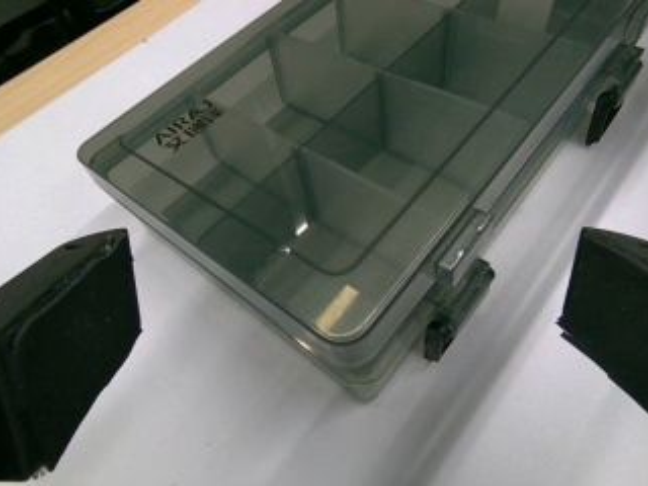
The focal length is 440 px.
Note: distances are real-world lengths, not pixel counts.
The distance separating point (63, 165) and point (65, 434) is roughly 20.3cm.
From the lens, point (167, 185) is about 14.8cm away.
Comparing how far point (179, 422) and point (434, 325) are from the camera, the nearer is point (434, 325).
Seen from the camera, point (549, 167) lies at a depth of 18.3cm.
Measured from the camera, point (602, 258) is 6.9cm away.
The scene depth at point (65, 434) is 6.9cm.
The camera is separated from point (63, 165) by 23.1cm.
